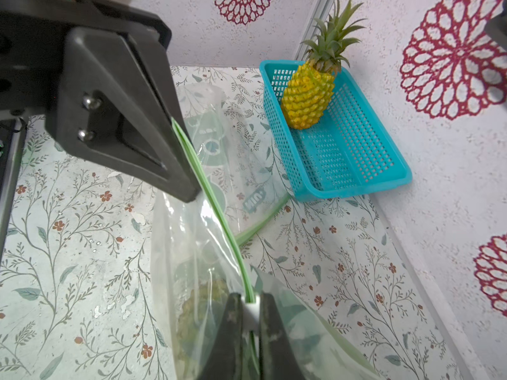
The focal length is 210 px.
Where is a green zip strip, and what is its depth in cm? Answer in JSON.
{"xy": [184, 141], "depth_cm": 10.9}
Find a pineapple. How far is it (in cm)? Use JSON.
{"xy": [309, 91], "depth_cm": 48.3}
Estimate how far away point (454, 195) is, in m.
0.414
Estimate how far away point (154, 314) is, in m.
0.328
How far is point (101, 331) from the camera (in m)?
0.305
